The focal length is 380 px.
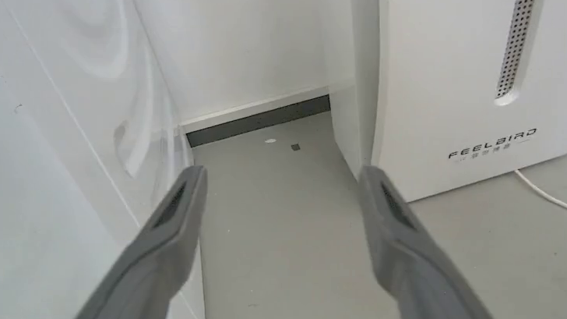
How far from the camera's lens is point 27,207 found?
26.8cm

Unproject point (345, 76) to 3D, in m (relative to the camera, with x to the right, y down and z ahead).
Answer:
(0.090, -0.122, 0.562)

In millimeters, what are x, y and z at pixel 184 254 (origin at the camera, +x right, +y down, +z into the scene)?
(-22, 21, 85)

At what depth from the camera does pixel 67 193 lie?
0.269 meters

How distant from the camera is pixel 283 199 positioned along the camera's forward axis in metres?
0.724

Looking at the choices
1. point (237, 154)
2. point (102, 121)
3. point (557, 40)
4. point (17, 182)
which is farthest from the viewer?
point (237, 154)

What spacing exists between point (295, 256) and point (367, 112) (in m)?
0.257

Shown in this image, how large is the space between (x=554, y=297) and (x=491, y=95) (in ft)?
0.914

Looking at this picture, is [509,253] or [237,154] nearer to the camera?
[509,253]

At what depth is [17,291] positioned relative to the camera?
0.317 metres

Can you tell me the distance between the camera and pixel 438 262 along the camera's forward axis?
0.081 meters

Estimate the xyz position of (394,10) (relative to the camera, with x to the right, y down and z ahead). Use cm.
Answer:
(12.0, -16.2, 41.5)

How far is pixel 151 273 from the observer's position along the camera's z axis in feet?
0.243

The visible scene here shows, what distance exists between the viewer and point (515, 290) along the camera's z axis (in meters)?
0.518

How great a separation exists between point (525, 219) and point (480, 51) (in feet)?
0.951

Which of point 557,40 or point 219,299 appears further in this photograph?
point 219,299

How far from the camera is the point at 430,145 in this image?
1.838ft

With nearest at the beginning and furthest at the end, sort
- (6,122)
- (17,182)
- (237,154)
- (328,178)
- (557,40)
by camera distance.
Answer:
(6,122) < (17,182) < (557,40) < (328,178) < (237,154)

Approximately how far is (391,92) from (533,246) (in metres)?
0.322

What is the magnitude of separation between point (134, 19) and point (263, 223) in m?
0.421

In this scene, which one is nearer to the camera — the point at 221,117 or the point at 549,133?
the point at 549,133

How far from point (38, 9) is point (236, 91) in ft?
1.845

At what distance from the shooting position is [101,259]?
316 millimetres
